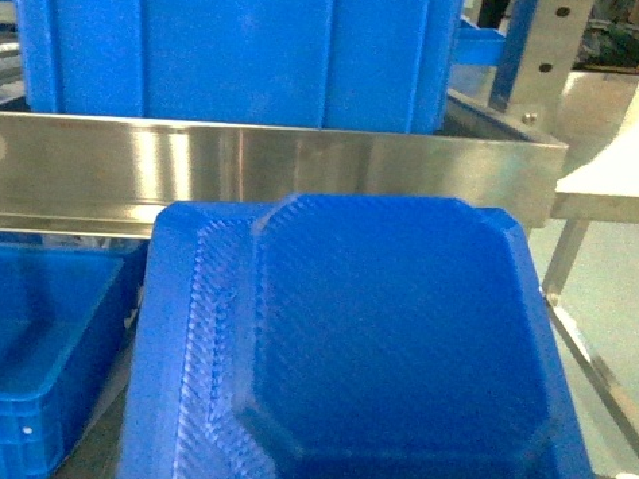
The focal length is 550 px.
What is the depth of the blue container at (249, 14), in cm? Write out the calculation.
Actual span ≈ 31.4 cm
Edges: (18, 14), (457, 14)
Apparent span = 457 − 18 = 439 px
Distance = focal length × actual span / apparent span = 550 × 31.4 / 439 = 39.3 cm
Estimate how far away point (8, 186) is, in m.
0.426
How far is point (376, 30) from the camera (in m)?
0.387
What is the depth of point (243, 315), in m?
0.069
